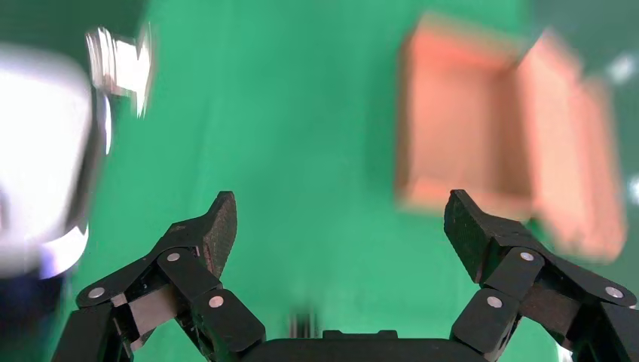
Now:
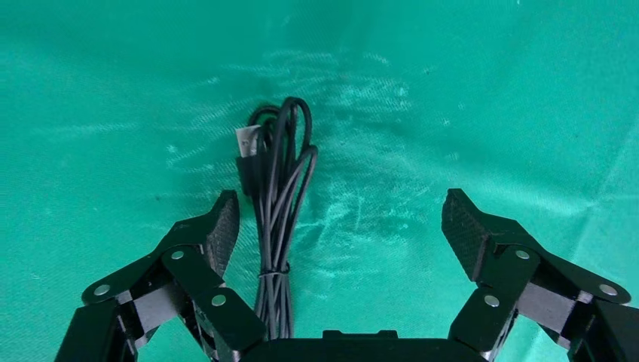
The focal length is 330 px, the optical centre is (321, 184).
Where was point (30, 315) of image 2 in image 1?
out of view
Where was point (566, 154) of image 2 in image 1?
[432, 268]
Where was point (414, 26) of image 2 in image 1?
[347, 230]
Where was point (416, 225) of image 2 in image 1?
[370, 317]
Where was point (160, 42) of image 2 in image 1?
[251, 259]
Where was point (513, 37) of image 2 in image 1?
[389, 225]
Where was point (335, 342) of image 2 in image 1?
on the gripper
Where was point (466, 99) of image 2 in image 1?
[377, 254]
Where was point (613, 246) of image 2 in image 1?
hidden
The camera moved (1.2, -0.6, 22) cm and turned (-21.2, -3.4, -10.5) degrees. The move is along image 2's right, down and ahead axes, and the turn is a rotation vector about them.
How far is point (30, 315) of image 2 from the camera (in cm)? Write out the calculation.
Match in image 1: out of view, so can't triangulate
Depth by eye ≈ 15.0 cm
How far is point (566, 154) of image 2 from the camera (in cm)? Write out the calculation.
Match in image 1: (432, 268)
Lens distortion: small
Corrected for the turn = (432, 268) rotated by (21.2, 3.4, 10.5) degrees = (444, 165)
Shift in x = 444 - 566 = -122 px
Pixels from centre = 444 - 321 = 123 px
Depth = (focal length × move right - pixels from centre × move ahead) / shift = (330 × 1.2 - 123 × 22) / (-122) = (396 - 2706) / (-122) = -2310 / (-122) = 18.9 cm
